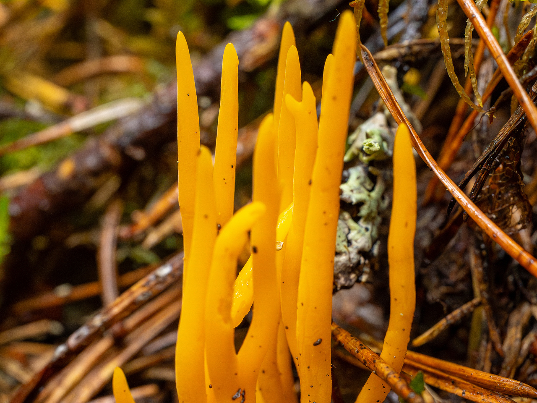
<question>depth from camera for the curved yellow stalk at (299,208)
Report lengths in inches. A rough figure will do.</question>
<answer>2 in.</answer>
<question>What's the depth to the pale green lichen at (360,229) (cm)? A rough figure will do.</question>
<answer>6 cm.</answer>
